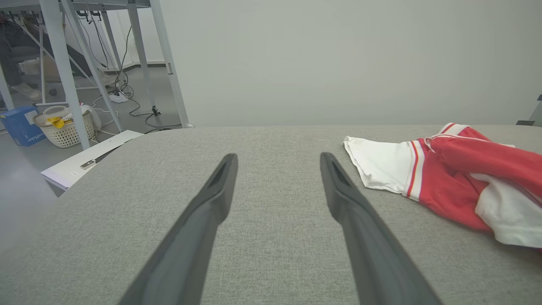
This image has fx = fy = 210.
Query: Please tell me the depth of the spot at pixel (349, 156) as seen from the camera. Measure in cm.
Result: 32 centimeters
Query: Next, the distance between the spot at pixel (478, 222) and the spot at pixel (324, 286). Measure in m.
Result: 0.18 meters
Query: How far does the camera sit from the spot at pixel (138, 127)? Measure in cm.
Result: 119 centimeters
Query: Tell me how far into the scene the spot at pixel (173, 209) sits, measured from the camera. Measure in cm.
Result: 24 centimeters
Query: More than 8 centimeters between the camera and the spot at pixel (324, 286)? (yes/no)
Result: Yes
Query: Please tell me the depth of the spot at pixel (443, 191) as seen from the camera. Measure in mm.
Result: 226 millimeters
